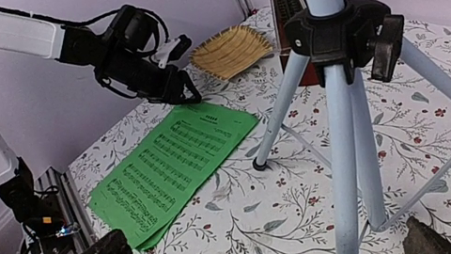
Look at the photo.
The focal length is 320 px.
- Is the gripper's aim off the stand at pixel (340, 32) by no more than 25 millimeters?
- no
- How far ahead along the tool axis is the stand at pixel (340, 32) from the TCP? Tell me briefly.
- 82 millimeters along the approach axis.
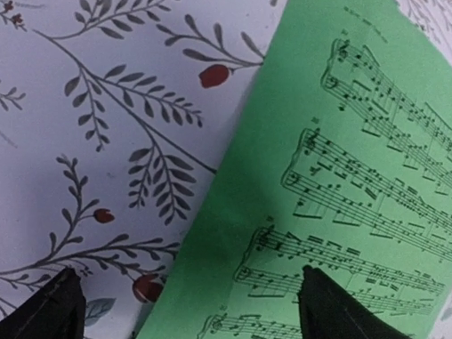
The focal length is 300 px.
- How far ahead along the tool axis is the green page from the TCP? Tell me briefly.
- 35 millimeters along the approach axis.
